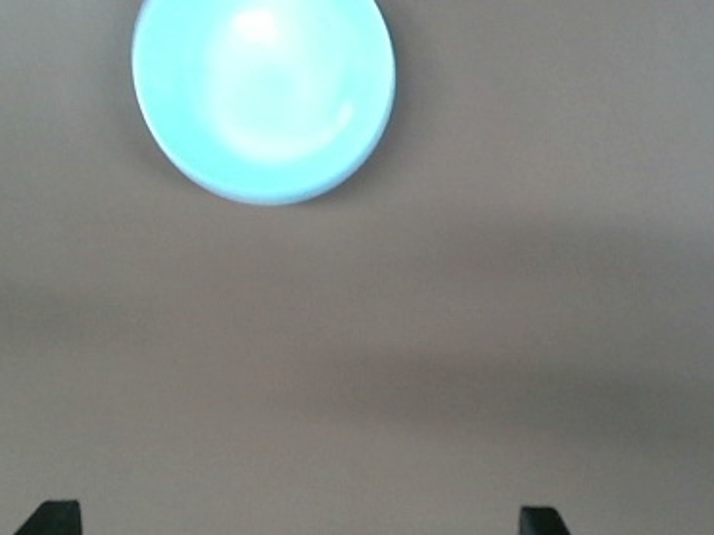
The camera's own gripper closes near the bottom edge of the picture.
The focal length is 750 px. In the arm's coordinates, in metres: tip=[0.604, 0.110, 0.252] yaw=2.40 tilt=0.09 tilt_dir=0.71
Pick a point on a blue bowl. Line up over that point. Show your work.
Blue bowl: at (263, 68)
Going straight down, the gripper lands at: (336, 268)
Error right in the picture ≈ -0.036 m
Error up in the picture ≈ 0.107 m
Picture right, in the arm's axes = (cos(yaw), sin(yaw)) = (cos(2.40), sin(2.40)) = (-0.737, 0.675)
Picture up, in the arm's axes = (-sin(yaw), cos(yaw)) = (-0.675, -0.737)
Move = error right × picture right + error up × picture up = -0.036 × (-0.737, 0.675) + 0.107 × (-0.675, -0.737) = (-0.046, -0.103) m
New position = tip + move = (0.604, 0.110) + (-0.046, -0.103) = (0.558, 0.007) m
Distance to move = √((-0.046)² + (-0.103)²) = 0.113 m
Already lined up (within 0.02 m)? 0.113 ≥ 0.02, so no
